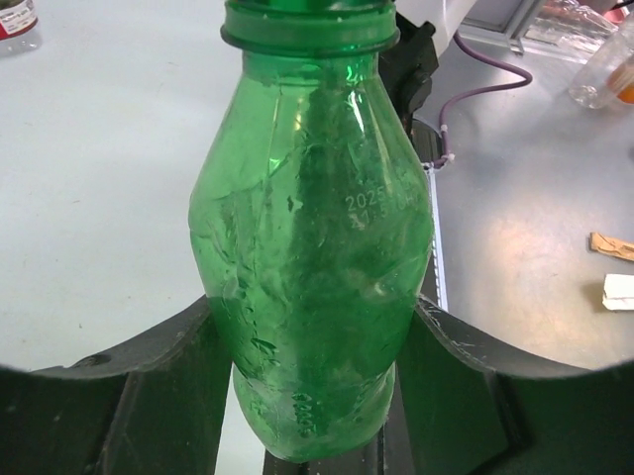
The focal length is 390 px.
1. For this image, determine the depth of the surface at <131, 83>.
About 18.0 inches
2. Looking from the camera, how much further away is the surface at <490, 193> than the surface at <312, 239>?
About 15.3 inches
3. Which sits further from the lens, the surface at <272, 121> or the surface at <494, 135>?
The surface at <494, 135>
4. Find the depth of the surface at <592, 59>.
About 22.5 inches
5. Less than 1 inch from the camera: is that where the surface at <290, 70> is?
No
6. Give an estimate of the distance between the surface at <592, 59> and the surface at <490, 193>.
About 12.1 inches
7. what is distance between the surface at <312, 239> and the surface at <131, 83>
About 18.7 inches
